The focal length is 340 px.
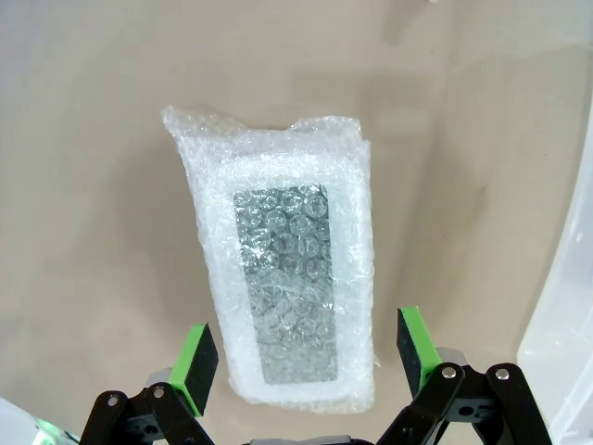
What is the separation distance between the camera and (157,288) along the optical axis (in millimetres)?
213

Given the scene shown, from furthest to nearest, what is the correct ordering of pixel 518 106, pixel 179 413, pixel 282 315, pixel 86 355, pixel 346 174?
1. pixel 86 355
2. pixel 518 106
3. pixel 282 315
4. pixel 346 174
5. pixel 179 413

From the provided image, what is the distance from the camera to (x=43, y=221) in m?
0.199

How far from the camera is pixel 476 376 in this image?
0.090 metres

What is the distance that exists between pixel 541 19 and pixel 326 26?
15.9 centimetres

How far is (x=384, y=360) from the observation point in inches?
9.10

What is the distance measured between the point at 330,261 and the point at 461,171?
0.110m

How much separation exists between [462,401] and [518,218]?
166 mm

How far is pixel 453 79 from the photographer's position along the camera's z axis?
17.5 centimetres

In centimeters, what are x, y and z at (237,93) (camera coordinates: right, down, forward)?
(-3.4, -7.6, 17.8)

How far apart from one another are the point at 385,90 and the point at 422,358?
14.4 centimetres

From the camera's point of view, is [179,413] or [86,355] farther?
[86,355]

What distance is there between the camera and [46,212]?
0.197m

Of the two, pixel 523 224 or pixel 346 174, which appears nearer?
pixel 346 174

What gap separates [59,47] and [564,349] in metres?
0.488

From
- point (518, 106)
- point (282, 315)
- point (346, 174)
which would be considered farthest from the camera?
point (518, 106)

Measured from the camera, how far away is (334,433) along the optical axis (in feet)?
0.839

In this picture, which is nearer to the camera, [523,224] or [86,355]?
[523,224]

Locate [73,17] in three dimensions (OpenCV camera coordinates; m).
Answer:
(-0.152, -0.142, 0.157)

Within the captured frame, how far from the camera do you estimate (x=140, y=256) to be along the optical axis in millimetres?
207

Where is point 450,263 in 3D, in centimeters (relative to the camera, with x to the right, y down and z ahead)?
(10.2, 2.4, 20.9)

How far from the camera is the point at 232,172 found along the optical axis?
0.135 meters

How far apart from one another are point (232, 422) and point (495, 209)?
10.41 inches
